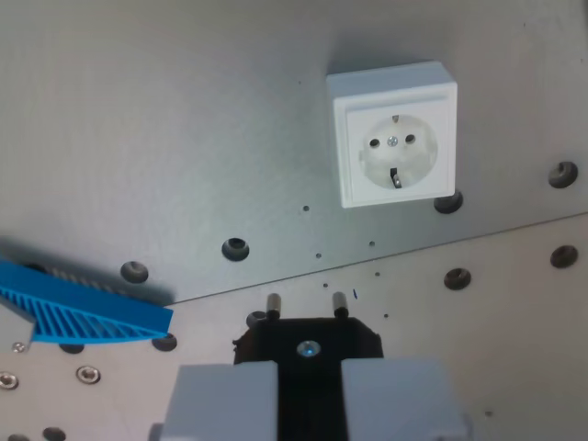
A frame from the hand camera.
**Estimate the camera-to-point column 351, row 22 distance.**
roughly 0.303 metres

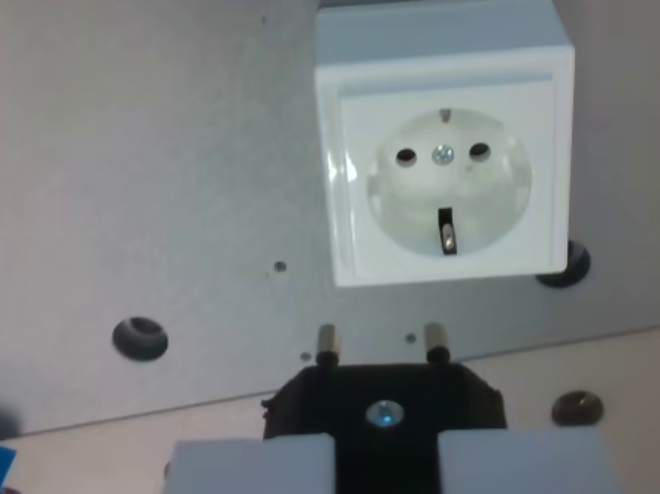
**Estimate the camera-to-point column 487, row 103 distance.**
roughly 0.205 metres

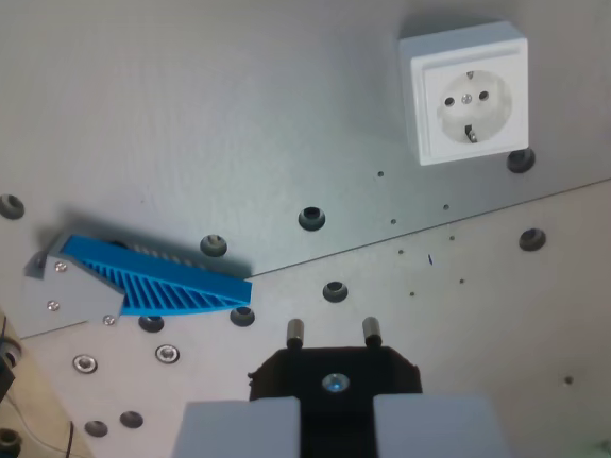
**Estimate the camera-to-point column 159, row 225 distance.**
roughly 0.437 metres

